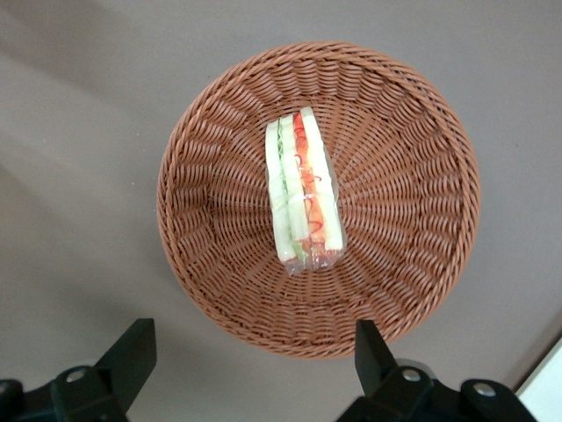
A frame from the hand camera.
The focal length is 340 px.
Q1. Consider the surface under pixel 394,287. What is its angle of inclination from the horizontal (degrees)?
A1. 60

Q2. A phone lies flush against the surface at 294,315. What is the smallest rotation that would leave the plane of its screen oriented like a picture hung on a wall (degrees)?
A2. 33

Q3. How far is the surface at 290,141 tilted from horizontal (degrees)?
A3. 51

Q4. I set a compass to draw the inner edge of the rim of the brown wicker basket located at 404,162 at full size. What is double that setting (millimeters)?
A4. 272

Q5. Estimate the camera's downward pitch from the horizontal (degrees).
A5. 80

